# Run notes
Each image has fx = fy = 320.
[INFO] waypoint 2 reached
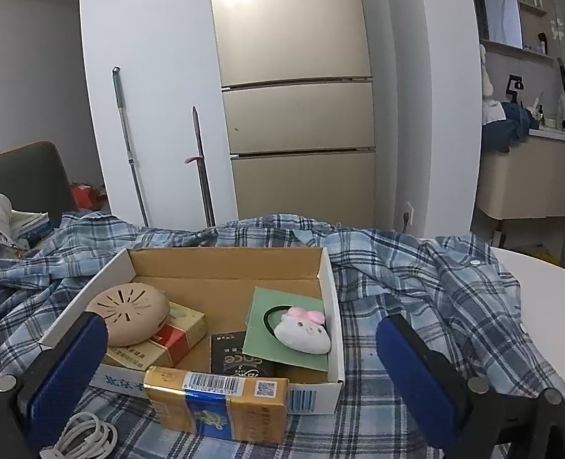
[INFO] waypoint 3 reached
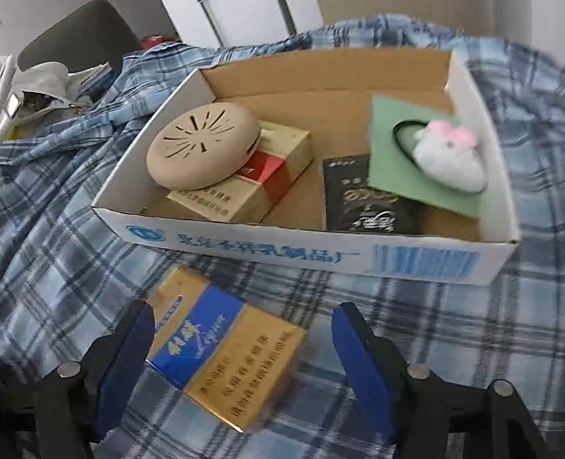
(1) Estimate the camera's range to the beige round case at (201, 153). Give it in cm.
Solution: 18.5
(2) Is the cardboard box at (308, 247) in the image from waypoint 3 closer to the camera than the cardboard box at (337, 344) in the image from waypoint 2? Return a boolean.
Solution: True
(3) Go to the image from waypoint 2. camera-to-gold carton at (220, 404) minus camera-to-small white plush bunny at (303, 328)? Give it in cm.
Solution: -7.0
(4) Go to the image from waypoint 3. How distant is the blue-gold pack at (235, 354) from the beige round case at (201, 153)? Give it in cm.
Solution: 11.7
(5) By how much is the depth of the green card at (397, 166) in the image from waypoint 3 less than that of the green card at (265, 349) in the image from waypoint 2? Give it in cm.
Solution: 6.9
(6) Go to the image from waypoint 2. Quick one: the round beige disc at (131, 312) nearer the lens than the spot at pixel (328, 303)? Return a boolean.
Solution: True
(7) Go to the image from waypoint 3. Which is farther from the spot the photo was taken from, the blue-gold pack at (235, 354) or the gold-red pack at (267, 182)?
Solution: gold-red pack
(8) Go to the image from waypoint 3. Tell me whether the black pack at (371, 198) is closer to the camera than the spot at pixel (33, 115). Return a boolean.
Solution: True
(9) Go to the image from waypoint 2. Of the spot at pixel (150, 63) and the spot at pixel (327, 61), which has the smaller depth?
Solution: spot at pixel (327, 61)
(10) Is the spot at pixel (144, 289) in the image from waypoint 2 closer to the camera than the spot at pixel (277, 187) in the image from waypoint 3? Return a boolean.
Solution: False
